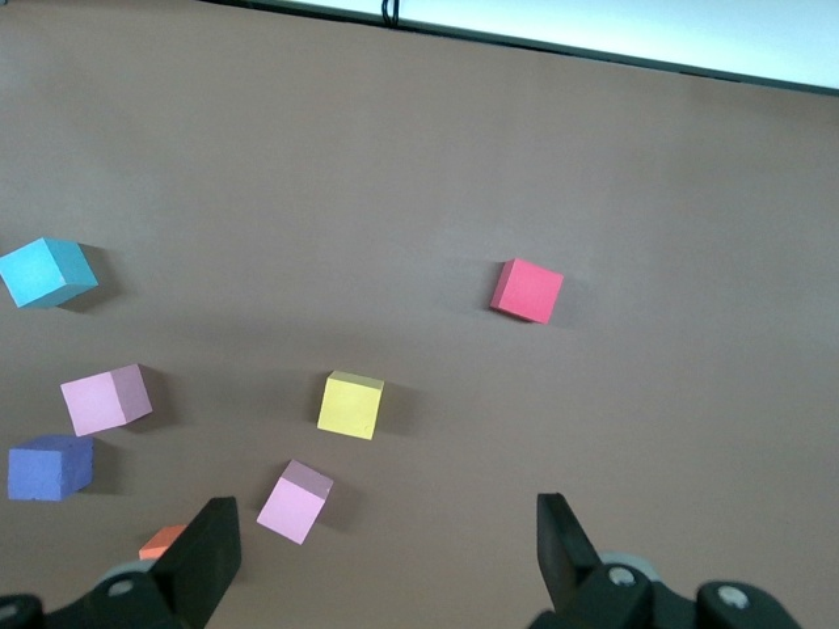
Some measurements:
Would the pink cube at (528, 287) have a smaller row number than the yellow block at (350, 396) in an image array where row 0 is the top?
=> yes
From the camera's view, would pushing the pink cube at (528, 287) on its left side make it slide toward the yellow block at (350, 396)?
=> no
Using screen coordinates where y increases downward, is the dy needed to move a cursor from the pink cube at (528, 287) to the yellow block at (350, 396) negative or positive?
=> positive
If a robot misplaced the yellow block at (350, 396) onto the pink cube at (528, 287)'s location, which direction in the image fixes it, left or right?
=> left
